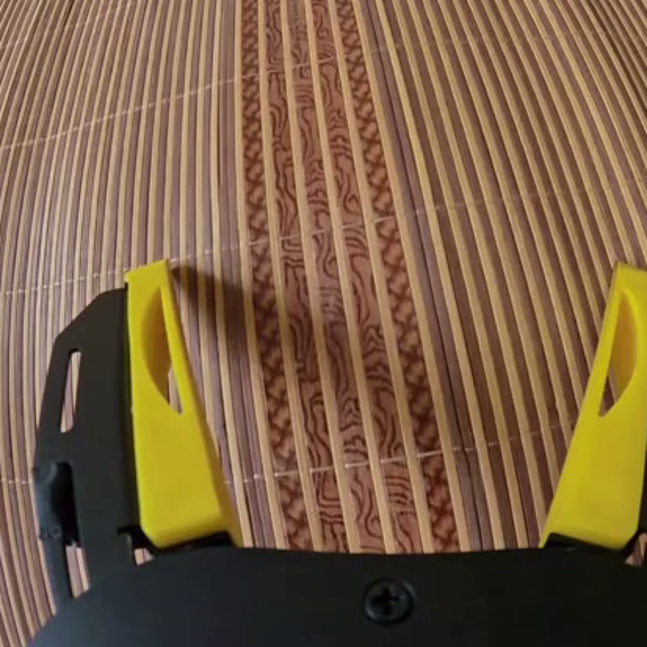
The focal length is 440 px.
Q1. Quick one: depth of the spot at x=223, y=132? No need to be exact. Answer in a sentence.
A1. The distance from the camera to the spot at x=223, y=132 comes out to 20 cm.

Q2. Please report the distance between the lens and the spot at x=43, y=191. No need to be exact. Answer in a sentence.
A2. The picture puts the spot at x=43, y=191 at a depth of 21 cm.

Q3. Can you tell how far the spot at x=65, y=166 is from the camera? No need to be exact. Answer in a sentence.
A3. Along the camera's viewing axis, the spot at x=65, y=166 is 21 cm out.

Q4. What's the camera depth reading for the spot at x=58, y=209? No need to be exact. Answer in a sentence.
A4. Looking through the camera, the spot at x=58, y=209 is about 20 cm away.

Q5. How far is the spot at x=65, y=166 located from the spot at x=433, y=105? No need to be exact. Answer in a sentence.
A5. A string stretched from the spot at x=65, y=166 to the spot at x=433, y=105 would measure 19 cm.

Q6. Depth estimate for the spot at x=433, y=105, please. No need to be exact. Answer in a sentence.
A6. The range from the camera to the spot at x=433, y=105 is 19 cm.

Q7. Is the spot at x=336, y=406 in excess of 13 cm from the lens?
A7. Yes

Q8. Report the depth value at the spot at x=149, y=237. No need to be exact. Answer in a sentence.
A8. The spot at x=149, y=237 has a depth from the camera of 19 cm.

